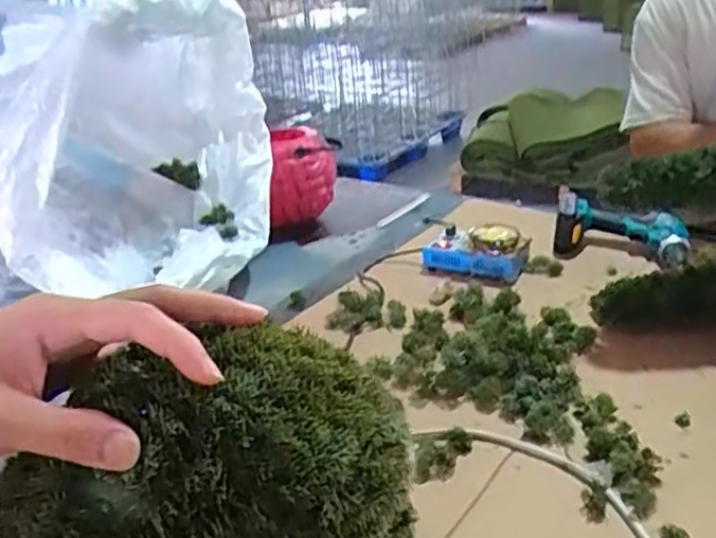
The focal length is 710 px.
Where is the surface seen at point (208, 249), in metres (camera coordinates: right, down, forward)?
(-0.214, -0.028, 1.012)

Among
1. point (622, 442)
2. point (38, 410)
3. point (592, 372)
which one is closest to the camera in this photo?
point (38, 410)

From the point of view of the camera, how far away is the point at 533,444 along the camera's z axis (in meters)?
0.77

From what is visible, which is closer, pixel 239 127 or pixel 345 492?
pixel 345 492

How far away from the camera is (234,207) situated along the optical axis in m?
1.12

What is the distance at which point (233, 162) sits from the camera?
110.7 cm

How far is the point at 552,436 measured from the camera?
0.77m

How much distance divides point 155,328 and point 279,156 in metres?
0.99

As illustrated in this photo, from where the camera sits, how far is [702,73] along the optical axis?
4.028 ft

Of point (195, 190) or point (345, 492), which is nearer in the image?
point (345, 492)

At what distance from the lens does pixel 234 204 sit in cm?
111.7

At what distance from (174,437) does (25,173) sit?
23.82 inches

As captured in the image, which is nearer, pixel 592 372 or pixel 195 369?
pixel 195 369

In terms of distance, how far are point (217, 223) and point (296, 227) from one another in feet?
1.07

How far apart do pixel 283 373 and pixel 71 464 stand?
0.320ft

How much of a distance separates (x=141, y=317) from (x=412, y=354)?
62.9 cm

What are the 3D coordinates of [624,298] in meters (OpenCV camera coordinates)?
(0.359, 0.039, 0.956)

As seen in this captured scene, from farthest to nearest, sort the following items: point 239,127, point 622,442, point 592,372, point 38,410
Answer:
1. point 239,127
2. point 592,372
3. point 622,442
4. point 38,410

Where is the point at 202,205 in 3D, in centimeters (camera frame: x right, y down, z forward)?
(-24.7, -10.0, 112.8)

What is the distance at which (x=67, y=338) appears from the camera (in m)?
0.32

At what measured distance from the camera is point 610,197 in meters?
0.90

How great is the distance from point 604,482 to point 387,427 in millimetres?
430

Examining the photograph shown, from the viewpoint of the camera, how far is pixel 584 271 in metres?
1.12
